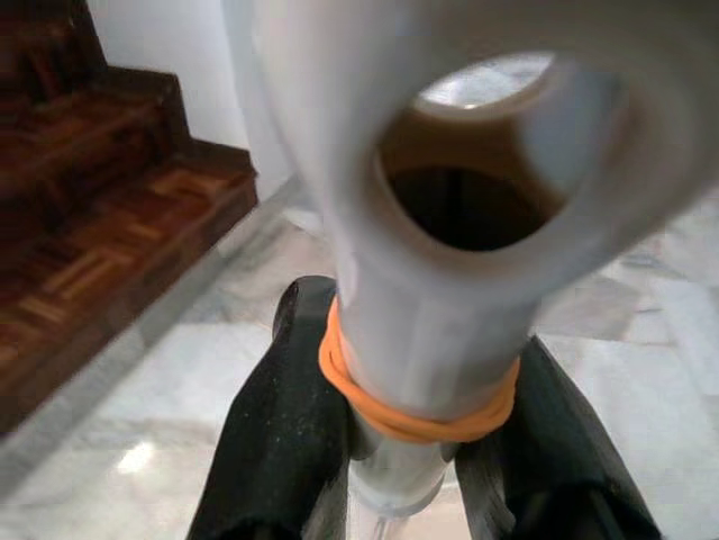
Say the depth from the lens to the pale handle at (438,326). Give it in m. ~0.058 m
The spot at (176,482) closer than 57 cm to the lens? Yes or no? No
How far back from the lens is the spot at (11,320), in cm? ~84.6 cm
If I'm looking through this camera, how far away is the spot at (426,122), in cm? ~6.3 cm
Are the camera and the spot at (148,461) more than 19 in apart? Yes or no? Yes
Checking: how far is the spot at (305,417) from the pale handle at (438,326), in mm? ~21 mm
